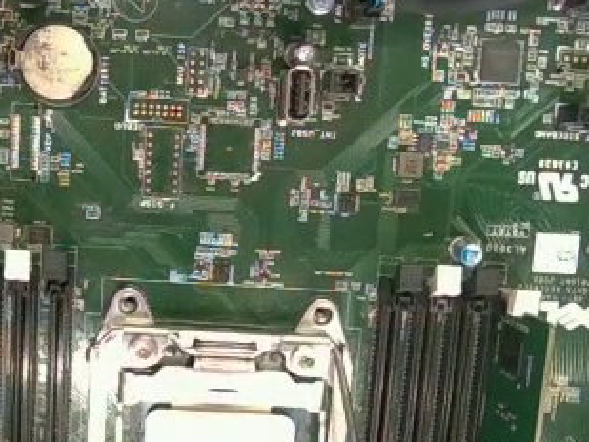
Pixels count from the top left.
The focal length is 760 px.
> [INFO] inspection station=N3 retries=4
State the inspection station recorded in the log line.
N3
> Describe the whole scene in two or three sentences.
The photo shows a green computer motherboard covered in small electronic components. A silver metal processor socket frame sits at the bottom, with dark memory slots on either side. A round silver coin battery is at the upper left, and white printed markings appear across the board.
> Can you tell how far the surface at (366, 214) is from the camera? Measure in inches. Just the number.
8.8
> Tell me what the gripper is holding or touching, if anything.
Nothing visible; no gripper in view
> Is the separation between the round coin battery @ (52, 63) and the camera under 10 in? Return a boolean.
True
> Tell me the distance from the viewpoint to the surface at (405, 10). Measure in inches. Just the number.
8.6
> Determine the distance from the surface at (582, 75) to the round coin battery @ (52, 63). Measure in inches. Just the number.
5.9
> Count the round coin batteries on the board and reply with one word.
One
